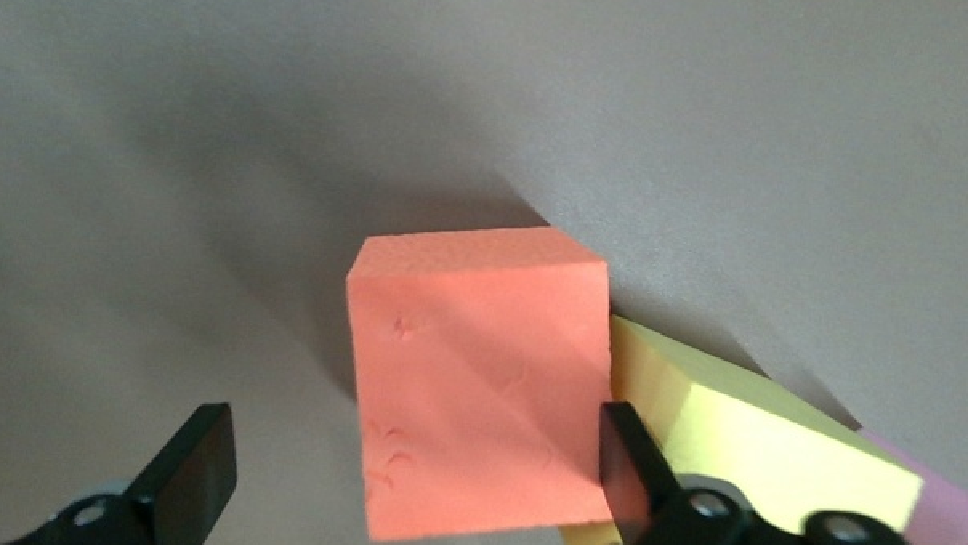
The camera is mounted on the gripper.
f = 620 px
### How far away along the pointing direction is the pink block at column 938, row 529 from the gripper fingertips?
3.3 centimetres

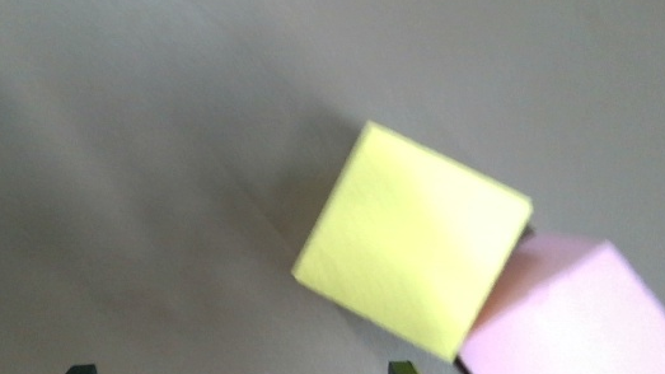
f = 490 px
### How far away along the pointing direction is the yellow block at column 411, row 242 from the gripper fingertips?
0.6 centimetres

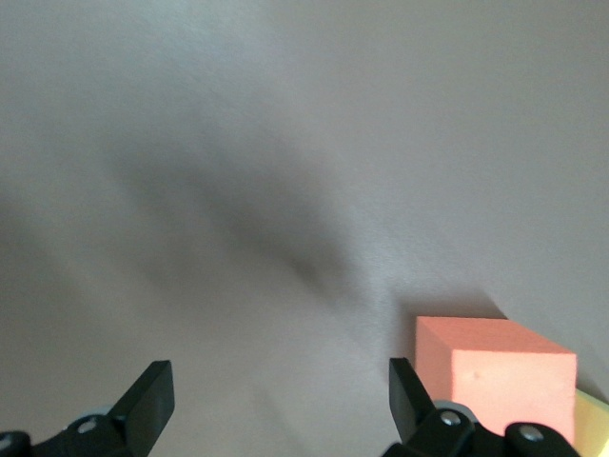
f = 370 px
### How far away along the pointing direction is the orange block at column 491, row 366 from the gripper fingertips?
0.8 centimetres

